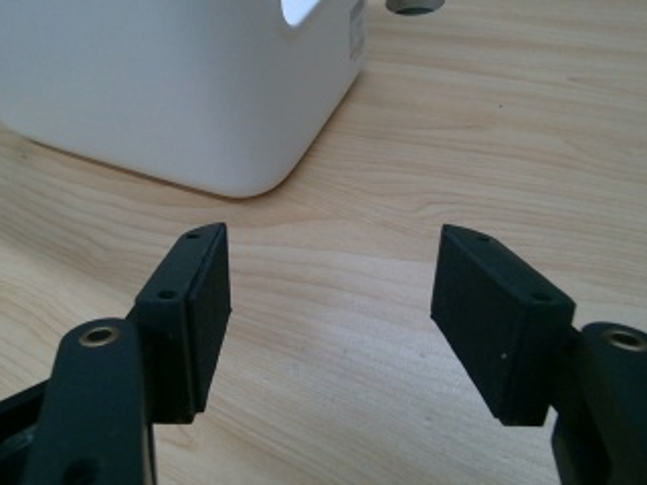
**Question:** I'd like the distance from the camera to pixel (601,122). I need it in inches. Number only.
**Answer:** 10.5

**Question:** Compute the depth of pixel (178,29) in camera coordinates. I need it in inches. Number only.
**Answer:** 6.6

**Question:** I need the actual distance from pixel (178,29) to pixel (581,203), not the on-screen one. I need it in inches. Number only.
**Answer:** 8.2

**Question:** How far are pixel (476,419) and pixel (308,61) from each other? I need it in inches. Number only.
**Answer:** 7.1

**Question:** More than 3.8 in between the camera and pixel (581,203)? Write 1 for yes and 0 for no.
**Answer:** 1

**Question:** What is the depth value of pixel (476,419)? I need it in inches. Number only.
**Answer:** 6.9

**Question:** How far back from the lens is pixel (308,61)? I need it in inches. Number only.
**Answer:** 8.8

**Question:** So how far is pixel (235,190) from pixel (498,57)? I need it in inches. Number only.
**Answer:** 8.4

